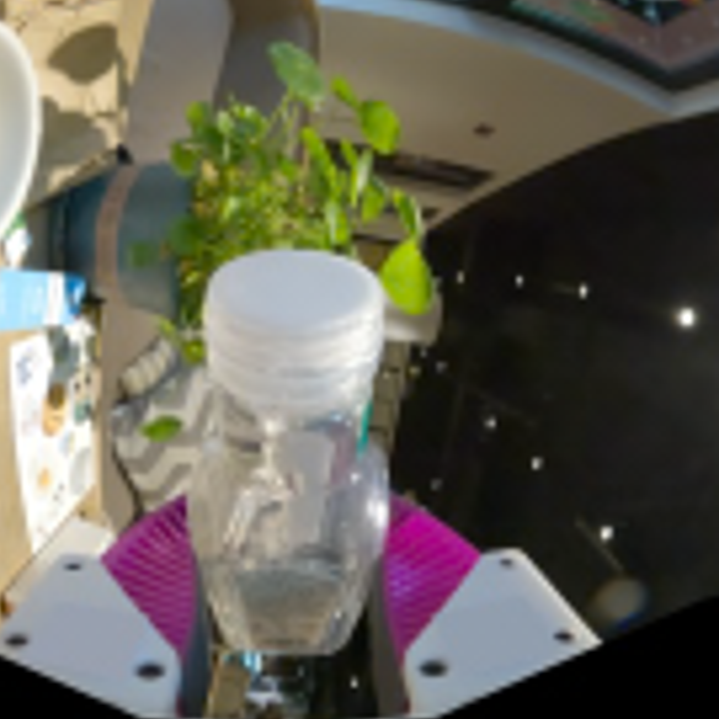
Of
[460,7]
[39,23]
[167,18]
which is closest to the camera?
[39,23]

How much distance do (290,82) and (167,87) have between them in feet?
2.65

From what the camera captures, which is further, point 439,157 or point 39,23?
point 439,157

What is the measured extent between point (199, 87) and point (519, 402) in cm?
369.2

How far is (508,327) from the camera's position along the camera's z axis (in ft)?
13.78

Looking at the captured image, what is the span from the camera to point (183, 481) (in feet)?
3.92

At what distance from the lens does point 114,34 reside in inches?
8.95

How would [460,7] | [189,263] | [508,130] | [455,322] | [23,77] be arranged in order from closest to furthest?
1. [23,77]
2. [189,263]
3. [460,7]
4. [508,130]
5. [455,322]

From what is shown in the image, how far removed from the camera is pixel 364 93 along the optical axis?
7.061ft

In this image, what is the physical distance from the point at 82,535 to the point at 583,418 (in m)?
3.42

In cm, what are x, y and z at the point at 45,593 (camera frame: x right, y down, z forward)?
(-6.6, 5.5, 7.6)

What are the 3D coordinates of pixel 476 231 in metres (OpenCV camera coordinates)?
(1.290, -1.333, 4.775)

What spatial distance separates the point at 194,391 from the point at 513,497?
3578 millimetres

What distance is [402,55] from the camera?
1639 mm

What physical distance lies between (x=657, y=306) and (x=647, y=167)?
0.84 meters

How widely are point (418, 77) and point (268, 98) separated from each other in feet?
3.31

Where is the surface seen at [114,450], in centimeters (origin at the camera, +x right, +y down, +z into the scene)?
(-59.4, 23.8, 102.6)

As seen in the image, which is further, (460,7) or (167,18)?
(460,7)

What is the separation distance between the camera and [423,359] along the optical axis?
5957 mm

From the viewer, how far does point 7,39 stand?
9.4 centimetres

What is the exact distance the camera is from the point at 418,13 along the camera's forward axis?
130.0 centimetres

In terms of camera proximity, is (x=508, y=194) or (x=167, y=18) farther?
(x=508, y=194)

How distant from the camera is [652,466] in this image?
2.44m
